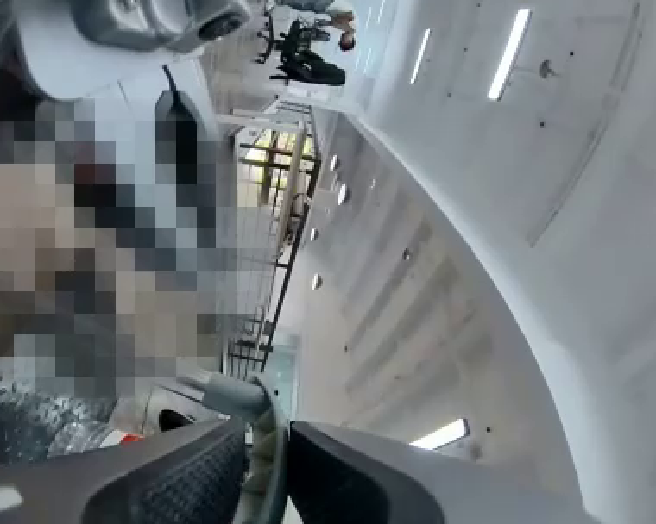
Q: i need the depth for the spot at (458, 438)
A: around 507.0 centimeters
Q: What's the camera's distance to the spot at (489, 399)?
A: around 591.9 centimeters
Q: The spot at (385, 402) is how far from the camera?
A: around 1079.3 centimeters
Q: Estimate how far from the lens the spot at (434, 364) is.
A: around 868.3 centimeters
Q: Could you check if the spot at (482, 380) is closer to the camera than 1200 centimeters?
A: yes
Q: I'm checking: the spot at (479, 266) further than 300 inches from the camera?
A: no
